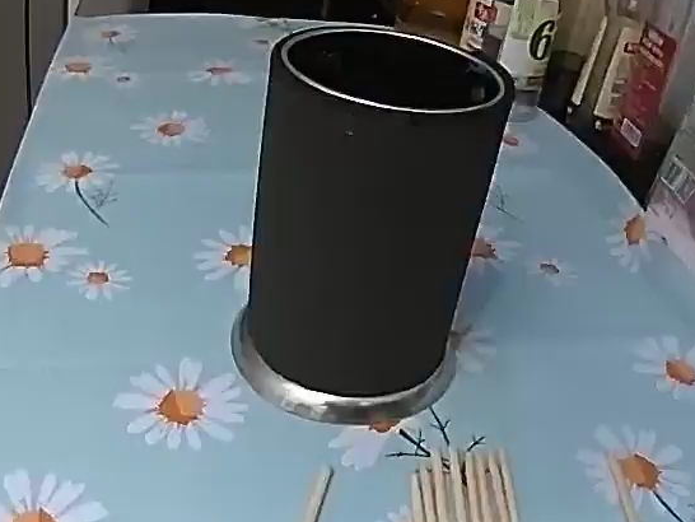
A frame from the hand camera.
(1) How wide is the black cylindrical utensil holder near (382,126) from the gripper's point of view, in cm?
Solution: ~9.9 centimetres
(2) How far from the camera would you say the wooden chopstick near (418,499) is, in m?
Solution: ~0.351 metres
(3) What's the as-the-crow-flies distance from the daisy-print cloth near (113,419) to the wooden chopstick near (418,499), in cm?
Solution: ~14.9 centimetres
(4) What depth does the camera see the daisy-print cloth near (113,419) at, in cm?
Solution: ~35.0 centimetres
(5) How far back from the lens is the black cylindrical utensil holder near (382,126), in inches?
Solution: ~11.6 inches
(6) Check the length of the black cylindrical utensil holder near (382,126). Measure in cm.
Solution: ~19.3 centimetres
